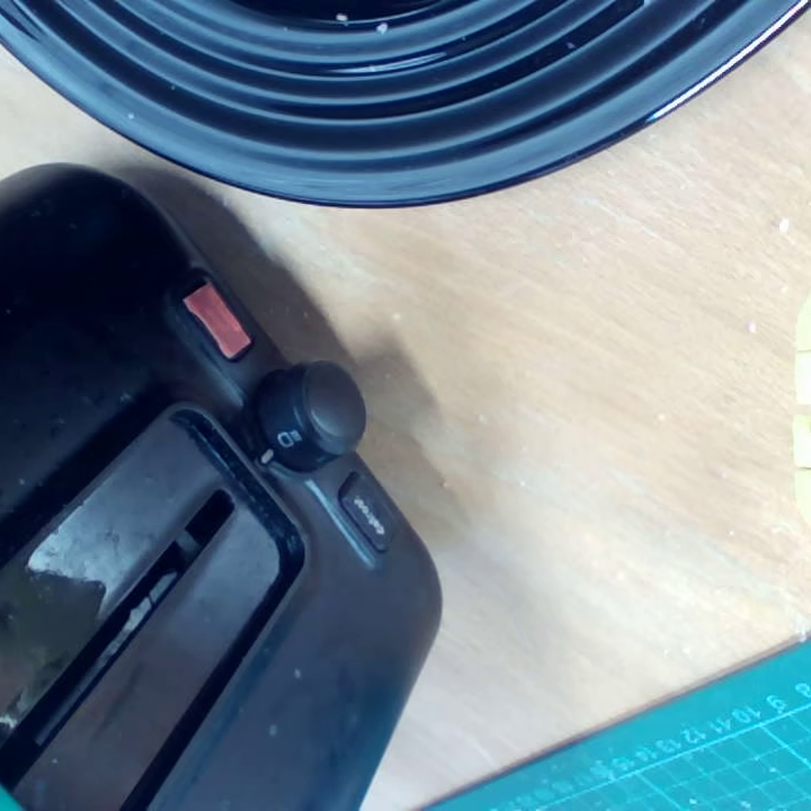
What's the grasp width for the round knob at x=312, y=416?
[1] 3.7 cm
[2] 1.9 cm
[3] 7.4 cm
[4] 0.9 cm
1
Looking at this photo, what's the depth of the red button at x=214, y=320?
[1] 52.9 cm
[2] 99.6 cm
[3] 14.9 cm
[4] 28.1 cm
4
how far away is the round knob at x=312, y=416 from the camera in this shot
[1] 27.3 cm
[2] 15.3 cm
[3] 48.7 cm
1
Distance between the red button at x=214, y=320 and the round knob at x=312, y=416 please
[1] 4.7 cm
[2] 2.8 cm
1
